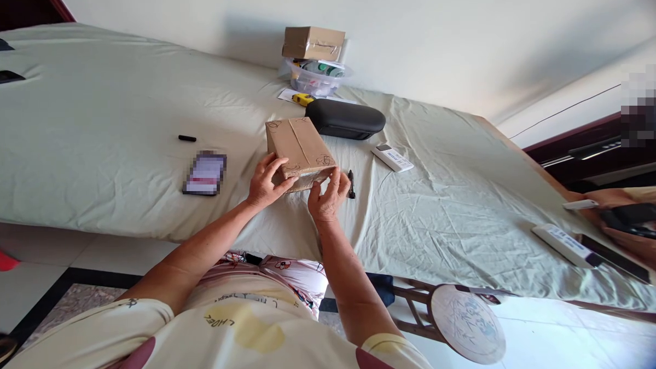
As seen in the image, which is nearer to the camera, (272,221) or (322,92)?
(272,221)

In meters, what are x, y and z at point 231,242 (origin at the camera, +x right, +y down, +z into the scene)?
(-0.187, 0.153, 0.304)

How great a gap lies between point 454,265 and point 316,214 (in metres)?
0.407

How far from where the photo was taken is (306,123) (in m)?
0.420

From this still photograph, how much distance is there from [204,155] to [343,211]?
0.435 meters

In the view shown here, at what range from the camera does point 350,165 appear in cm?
61.8

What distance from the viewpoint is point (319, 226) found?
38.5 centimetres

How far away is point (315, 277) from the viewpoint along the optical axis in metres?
0.444

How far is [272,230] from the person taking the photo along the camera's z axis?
1.240ft

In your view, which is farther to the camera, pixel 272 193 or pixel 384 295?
pixel 384 295

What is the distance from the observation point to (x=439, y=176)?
30.26 inches

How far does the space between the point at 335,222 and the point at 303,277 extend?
0.212m

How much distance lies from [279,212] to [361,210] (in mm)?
226

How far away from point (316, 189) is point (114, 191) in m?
0.457

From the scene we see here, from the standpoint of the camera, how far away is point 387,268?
449 mm

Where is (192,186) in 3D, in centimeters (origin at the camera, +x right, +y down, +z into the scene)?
(-32.1, 0.7, 34.6)

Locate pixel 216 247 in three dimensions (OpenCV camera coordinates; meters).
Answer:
(-0.199, 0.153, 0.273)

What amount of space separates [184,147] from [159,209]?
245 mm

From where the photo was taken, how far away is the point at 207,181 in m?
0.369

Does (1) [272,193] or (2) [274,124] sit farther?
(2) [274,124]

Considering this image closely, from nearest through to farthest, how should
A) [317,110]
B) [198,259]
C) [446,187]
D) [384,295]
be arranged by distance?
[198,259] < [317,110] < [446,187] < [384,295]

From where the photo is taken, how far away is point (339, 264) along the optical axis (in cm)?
35.7

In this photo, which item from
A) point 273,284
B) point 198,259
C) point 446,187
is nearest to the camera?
point 198,259
